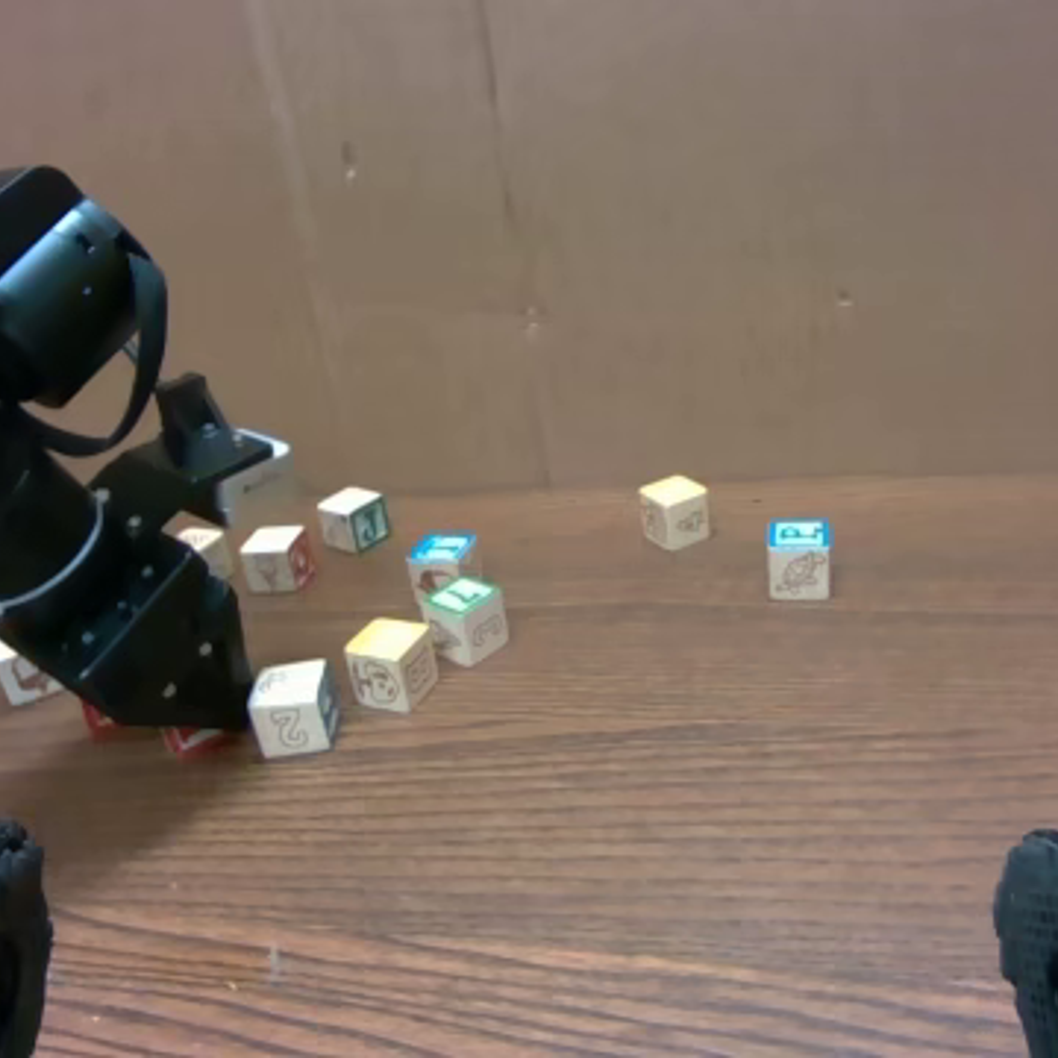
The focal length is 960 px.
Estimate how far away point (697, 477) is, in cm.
63.6
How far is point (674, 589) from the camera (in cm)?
51.2
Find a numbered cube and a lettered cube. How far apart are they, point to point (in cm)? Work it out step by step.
Numbered cube: pixel (797, 539), depth ≈ 47.5 cm
Lettered cube: pixel (674, 498), depth ≈ 53.9 cm
Difference in the image plane ≈ 5.7 cm
Depth difference = 53.9 − 47.5 = 6.4 cm
Total distance = √(difference in the image plane² + depth difference²) = √(5.7² + 6.4²) = 8.6 cm
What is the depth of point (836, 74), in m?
0.516
